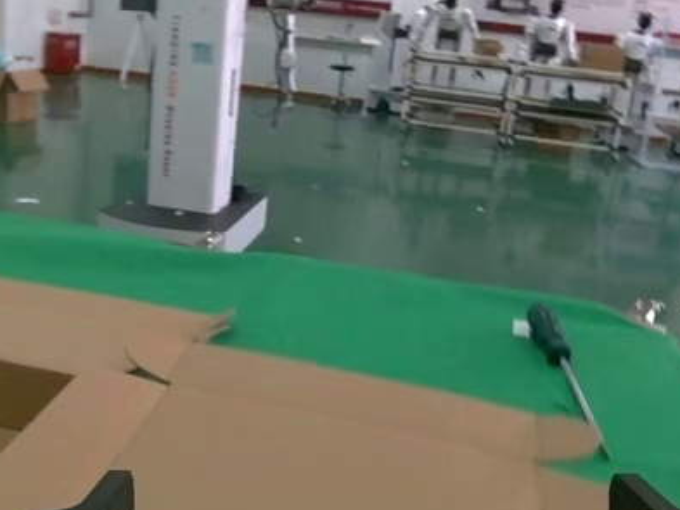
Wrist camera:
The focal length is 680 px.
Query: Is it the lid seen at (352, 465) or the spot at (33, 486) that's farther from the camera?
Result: lid seen at (352, 465)
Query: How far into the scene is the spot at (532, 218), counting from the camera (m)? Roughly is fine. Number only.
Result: 4.1
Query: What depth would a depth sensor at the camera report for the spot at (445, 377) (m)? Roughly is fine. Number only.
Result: 0.6
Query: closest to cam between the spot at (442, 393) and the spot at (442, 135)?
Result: spot at (442, 393)
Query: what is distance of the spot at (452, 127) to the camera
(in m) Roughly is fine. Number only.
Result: 6.2
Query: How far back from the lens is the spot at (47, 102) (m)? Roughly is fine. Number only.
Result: 5.8
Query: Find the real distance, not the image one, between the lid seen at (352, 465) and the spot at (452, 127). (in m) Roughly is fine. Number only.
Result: 6.1
